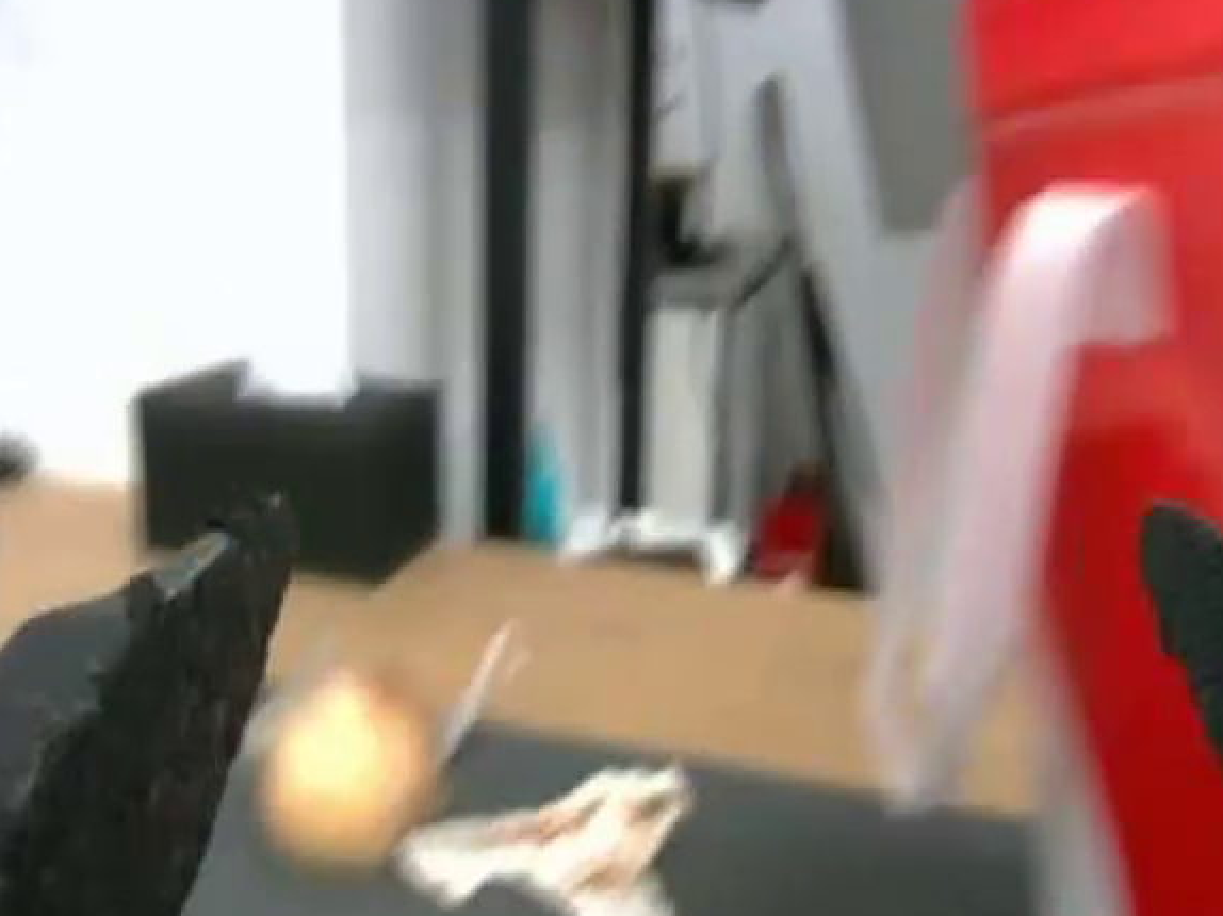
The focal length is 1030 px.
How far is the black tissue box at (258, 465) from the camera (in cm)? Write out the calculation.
True size ~ 22.4 cm
Edges: (140, 451), (438, 488)
Size in the image = sqrt((438 - 140)**2 + (488 - 451)**2) = 300 px
Depth = focal length * true size / size in the image = 1030 * 22.4 / 300 = 76.9 cm
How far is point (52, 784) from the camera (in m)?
0.079
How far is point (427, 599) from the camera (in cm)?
75.1
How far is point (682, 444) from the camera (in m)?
1.968
